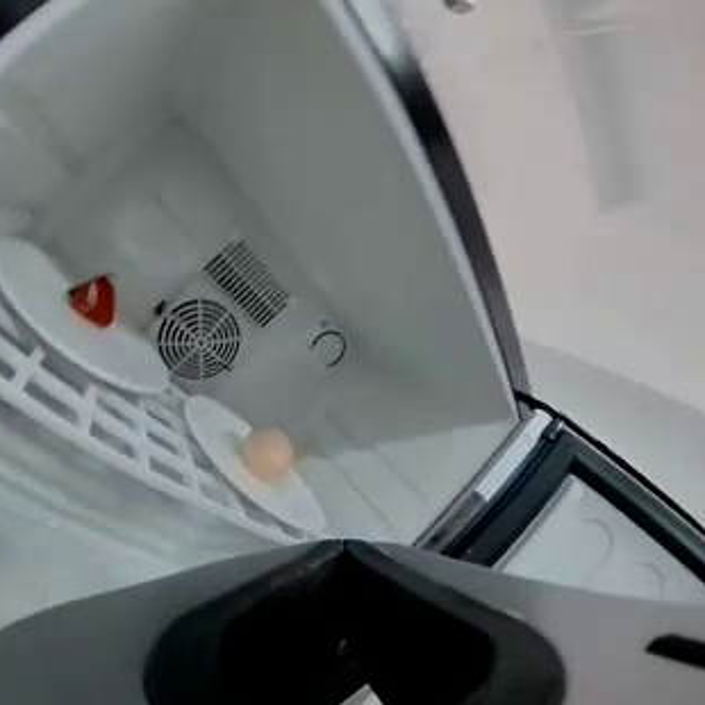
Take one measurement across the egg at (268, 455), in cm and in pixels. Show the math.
Physical size ≈ 4.6 cm
Endpoints: (247, 434), (288, 474)
Size in the image = √((288 − 247)² + (474 − 434)²) = 57 px
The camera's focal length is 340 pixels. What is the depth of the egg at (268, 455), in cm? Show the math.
Distance = focal length × physical size / size in the image = 340 × 4.6 / 57 = 27.4 cm
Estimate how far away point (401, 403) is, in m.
0.356
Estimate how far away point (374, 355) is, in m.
0.410
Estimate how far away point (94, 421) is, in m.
0.146
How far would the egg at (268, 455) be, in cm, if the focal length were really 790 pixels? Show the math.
Distance = focal length × physical size / size in the image = 790 × 4.6 / 57 = 63.8 cm
